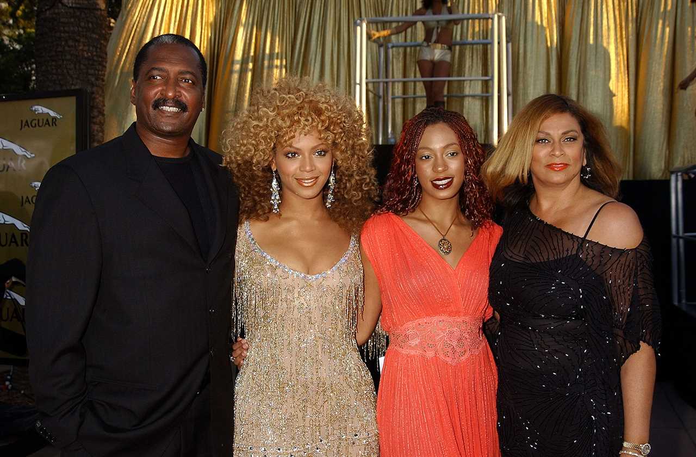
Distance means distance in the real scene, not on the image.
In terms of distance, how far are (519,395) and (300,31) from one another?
6.67 m

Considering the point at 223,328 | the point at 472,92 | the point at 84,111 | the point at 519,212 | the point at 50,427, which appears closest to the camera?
the point at 50,427

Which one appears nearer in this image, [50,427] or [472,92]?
[50,427]

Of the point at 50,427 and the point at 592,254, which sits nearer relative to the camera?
the point at 50,427

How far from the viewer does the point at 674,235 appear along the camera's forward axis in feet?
16.8

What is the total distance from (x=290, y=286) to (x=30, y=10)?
9.15 metres

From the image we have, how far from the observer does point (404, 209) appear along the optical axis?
105 inches

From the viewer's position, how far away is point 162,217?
6.44 feet

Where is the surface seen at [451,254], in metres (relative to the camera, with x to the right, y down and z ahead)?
(0.42, 0.11, 2.54)

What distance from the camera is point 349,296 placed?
240 centimetres

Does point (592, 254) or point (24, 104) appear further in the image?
point (24, 104)

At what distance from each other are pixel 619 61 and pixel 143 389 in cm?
696

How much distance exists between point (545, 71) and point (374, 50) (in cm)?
210

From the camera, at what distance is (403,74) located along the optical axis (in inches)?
308

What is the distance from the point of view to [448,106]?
768 cm

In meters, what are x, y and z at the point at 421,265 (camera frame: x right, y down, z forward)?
(0.29, 0.15, 2.49)

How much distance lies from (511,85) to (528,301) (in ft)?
17.8

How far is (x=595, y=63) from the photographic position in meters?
7.20

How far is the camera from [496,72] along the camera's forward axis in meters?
4.64

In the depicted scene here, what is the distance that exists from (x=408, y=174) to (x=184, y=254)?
41.7 inches

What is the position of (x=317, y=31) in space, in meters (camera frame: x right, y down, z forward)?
(-0.39, -2.54, 8.00)

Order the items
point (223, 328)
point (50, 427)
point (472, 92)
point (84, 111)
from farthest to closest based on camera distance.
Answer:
point (472, 92)
point (84, 111)
point (223, 328)
point (50, 427)

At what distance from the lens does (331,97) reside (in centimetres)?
267
